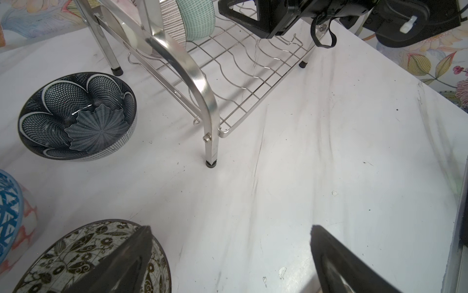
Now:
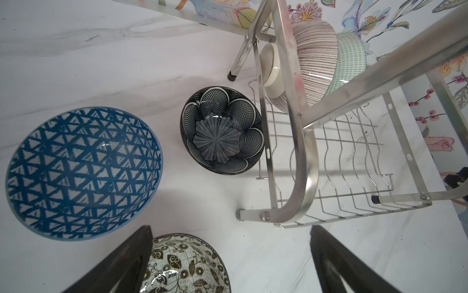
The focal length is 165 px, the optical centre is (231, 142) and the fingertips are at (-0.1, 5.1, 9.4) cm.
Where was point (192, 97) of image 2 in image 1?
[26, 108]
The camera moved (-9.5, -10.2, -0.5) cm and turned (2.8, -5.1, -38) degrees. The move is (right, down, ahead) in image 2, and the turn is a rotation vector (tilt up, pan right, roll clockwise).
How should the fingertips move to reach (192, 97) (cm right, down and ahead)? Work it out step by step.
Same point in image 1: (26, 108)
Lens distortion: small
Without the rotation = (26, 108) rotated by (-2.8, 5.1, 38) degrees = (116, 17)
Parallax in y = 17 − 97 = -80 px
Pixels from centre = 17 − 142 = -125 px
Depth = (focal length × move down − pixels from centre × move ahead) ÷ parallax = (165 × (-10.2) − (-125) × (-0.5)) ÷ (-80) = (-1683 − 62.5) ÷ (-80) = -1745.5 ÷ (-80) = 21.8 cm
Right of the camera ≈ -5.2 cm
Down from the camera ≈ -5.5 cm
Offset = (right, down, depth) − fingertips = (-5.2, -5.5, 21.8) − (-0.1, 5.1, 9.4) = (-5.1, -10.6, 12.4) cm
Would the fingertips close on that exact spot? no
